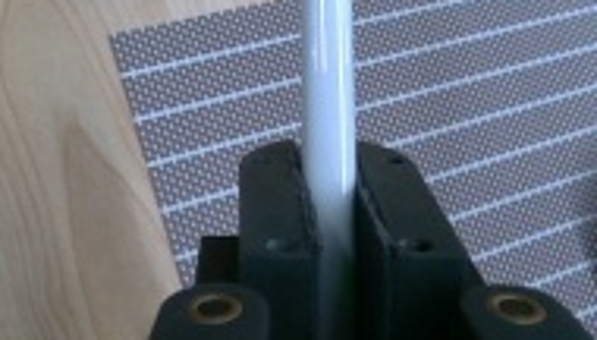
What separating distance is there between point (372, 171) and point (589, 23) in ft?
0.55

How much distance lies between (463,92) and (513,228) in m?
0.04

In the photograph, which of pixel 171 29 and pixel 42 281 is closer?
pixel 42 281

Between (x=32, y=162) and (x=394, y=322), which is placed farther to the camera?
(x=32, y=162)

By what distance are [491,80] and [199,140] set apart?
0.308ft

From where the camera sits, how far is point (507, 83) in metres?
0.22

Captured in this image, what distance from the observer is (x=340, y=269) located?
0.295 ft

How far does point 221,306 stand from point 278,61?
13.2 cm

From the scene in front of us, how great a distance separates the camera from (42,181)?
171 millimetres

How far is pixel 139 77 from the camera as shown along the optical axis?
0.603 feet

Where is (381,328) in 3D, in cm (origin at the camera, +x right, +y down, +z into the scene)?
(0.9, 1.8, 7.9)

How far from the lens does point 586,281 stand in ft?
0.69

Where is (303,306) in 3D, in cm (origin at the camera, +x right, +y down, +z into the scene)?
(0.0, 1.5, 7.7)

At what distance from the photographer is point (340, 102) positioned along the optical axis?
0.09m

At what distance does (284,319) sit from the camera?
0.253ft

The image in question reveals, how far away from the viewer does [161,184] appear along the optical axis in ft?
0.59

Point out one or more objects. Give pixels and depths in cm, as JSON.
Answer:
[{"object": "stick", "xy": [322, 33], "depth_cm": 9.4}]

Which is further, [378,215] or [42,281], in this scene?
[42,281]
